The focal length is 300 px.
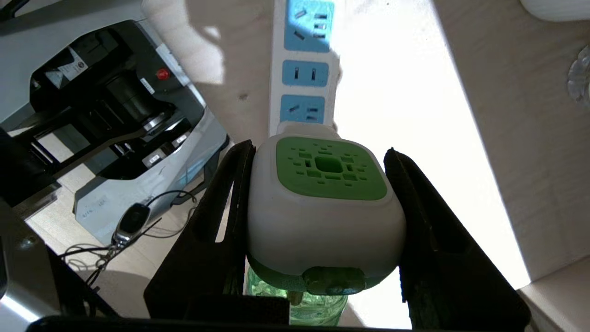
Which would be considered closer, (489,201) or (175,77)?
(489,201)

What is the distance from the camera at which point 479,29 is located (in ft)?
0.84

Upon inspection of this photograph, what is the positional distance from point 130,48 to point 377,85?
718 mm

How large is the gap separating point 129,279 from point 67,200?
432 mm

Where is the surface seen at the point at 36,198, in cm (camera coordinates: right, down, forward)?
(-29.5, 3.6, 33.5)

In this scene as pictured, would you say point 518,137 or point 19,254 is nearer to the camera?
point 19,254

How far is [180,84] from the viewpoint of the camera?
768 mm

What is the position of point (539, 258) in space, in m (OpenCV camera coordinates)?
(0.287, 0.109, 0.348)

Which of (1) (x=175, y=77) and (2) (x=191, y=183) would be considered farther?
(2) (x=191, y=183)

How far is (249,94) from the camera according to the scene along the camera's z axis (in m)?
0.26

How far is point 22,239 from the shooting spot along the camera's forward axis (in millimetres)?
269

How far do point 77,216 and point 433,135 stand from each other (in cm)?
99.1

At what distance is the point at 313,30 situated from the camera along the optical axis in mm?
239

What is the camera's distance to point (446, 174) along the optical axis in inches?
11.89

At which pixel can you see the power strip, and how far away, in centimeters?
(304, 73), 24.8 centimeters

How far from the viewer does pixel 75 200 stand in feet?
2.88

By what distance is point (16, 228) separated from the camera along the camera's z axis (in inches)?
10.63

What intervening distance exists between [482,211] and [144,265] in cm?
136.7
